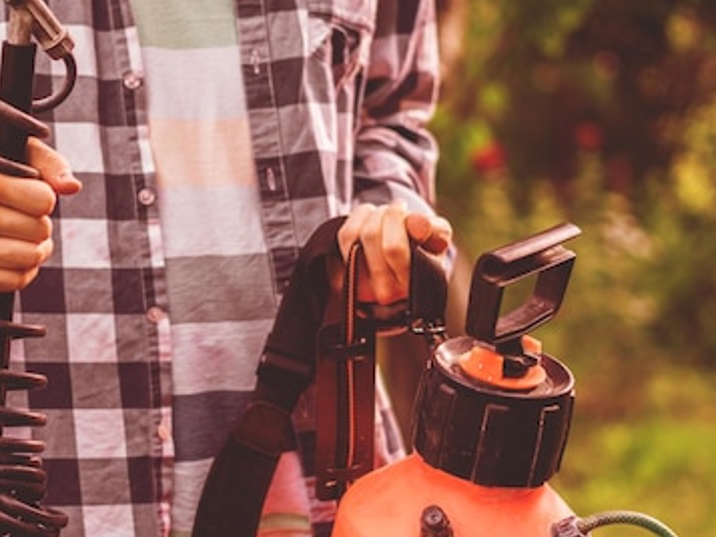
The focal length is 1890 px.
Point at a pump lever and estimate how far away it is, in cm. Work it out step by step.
Location: (514, 271)
Edge pixels: (476, 337), (574, 225)
Size in pixels = √((574 - 476)² + (337 - 225)²) = 149 px
True size ≈ 9.0 cm
Depth = focal length × true size / size in pixels = 1890 × 9.0 / 149 = 114.2 cm
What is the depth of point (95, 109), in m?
1.323
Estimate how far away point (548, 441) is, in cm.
113.2
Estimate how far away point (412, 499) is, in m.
1.157
